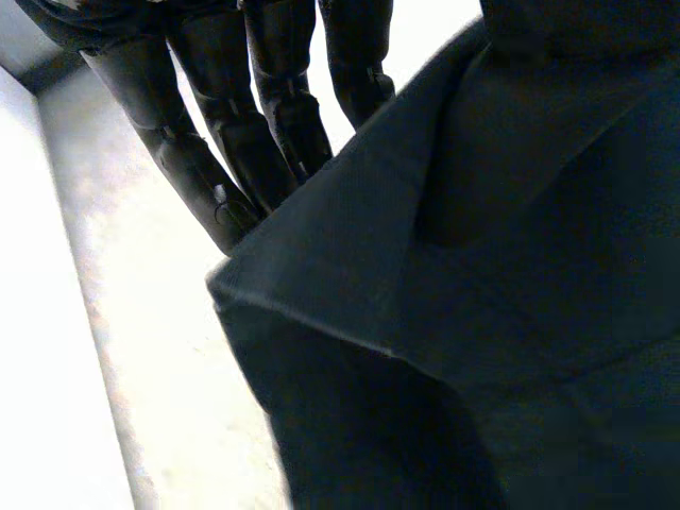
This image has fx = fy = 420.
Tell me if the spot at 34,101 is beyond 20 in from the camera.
Yes
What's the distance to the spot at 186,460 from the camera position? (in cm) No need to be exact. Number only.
60
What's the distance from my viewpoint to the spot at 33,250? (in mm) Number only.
760
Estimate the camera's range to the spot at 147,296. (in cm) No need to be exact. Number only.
73
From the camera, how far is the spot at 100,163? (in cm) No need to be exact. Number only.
95
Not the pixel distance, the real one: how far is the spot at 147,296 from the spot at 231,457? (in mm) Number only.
317
